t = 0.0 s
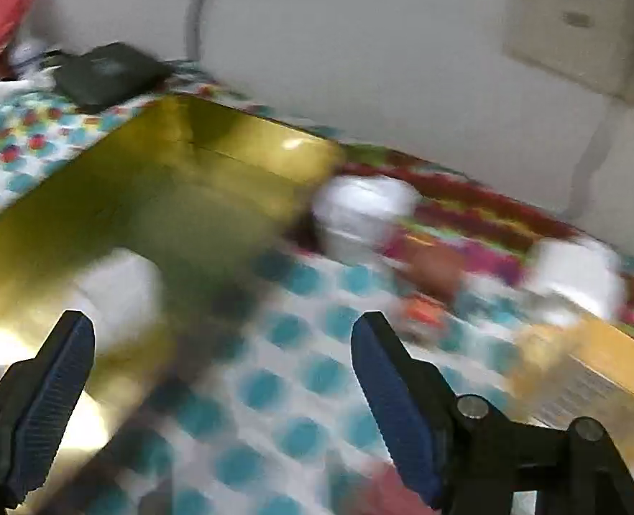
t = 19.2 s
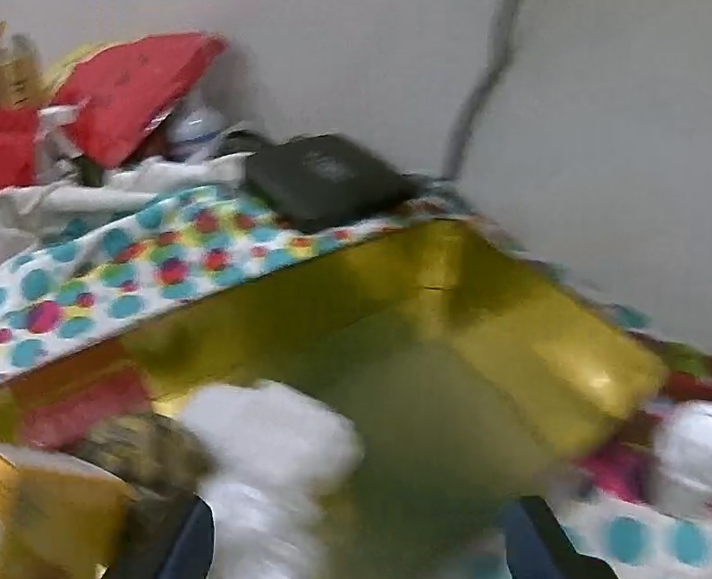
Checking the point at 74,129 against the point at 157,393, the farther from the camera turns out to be the point at 74,129.
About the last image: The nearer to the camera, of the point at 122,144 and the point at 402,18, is the point at 402,18.
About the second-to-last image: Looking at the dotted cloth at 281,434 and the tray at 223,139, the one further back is the tray.
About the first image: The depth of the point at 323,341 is 25.0 cm.
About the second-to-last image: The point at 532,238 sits 31.8 cm from the camera.
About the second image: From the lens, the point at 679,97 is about 26.7 cm away.
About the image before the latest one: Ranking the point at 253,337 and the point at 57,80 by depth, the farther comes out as the point at 57,80.
